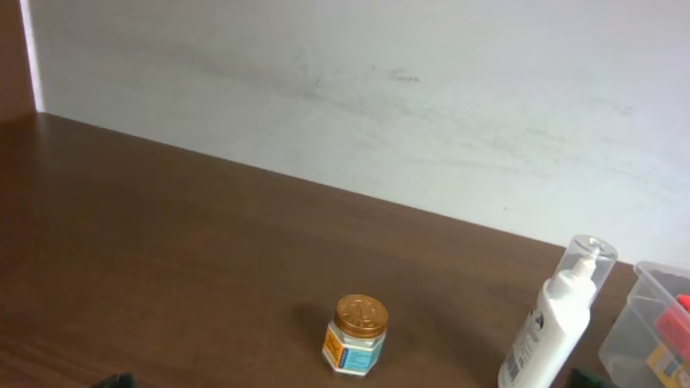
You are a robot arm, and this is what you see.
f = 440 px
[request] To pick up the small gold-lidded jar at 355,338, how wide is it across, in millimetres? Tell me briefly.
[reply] The width across the small gold-lidded jar at 355,338 works out to 39 mm.
